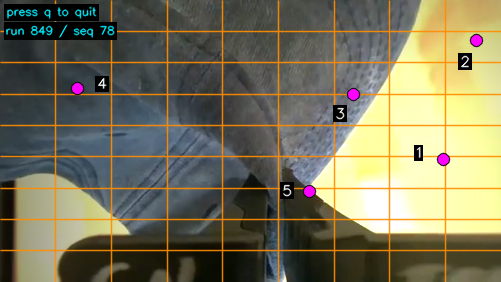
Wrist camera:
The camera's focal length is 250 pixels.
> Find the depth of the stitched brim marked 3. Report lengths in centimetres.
The camera is 13.6 centimeters from the stitched brim marked 3.
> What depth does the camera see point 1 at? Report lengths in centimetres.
I'd estimate 22.7 centimeters.
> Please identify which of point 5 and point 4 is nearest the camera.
Point 5 is nearer the lens.
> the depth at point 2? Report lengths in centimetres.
Point 2 sits about 24.5 centimeters away.
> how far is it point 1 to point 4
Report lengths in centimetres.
They're about 27.9 centimeters apart.
